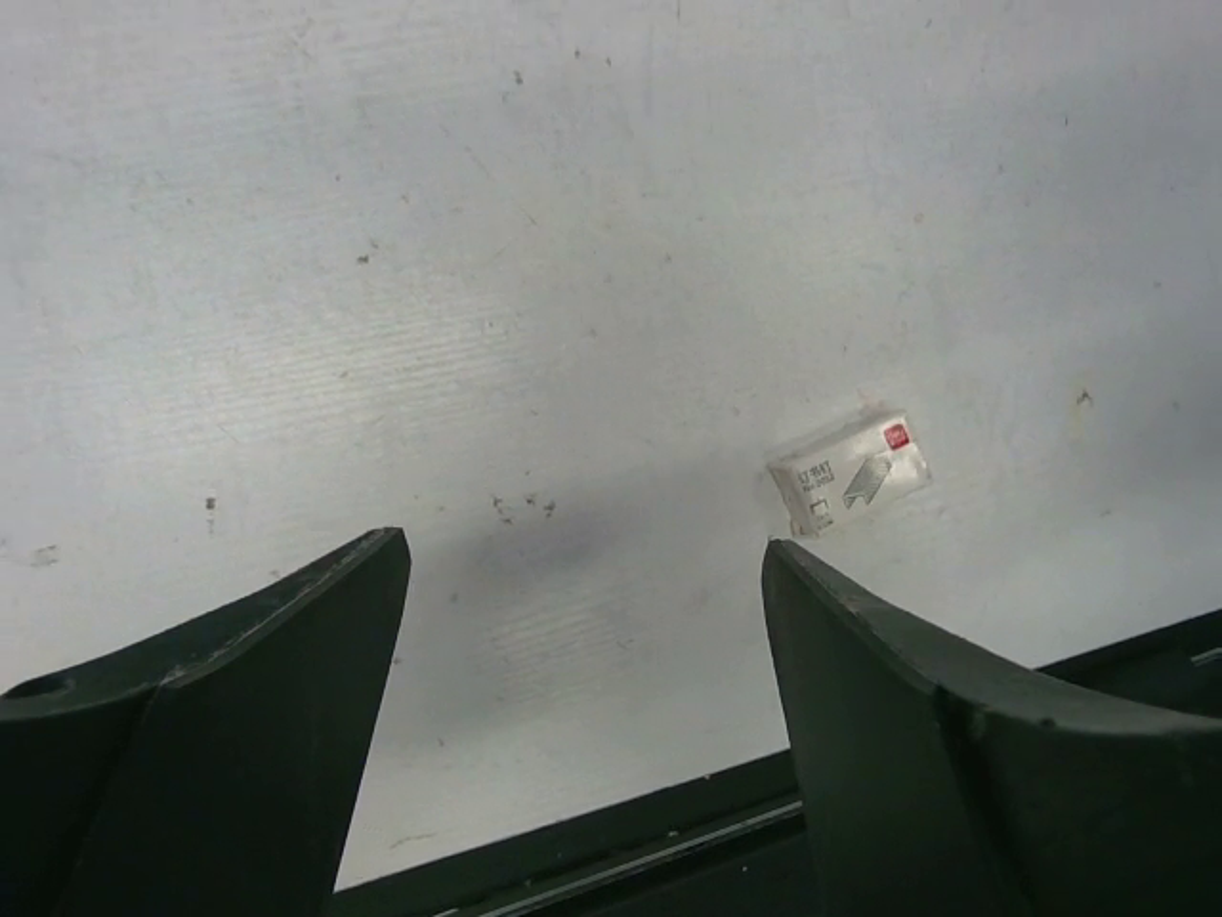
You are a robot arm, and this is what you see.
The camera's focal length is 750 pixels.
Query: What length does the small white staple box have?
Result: ~5.2 cm
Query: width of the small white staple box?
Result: ~3.3 cm
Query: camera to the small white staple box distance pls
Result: ~27.3 cm
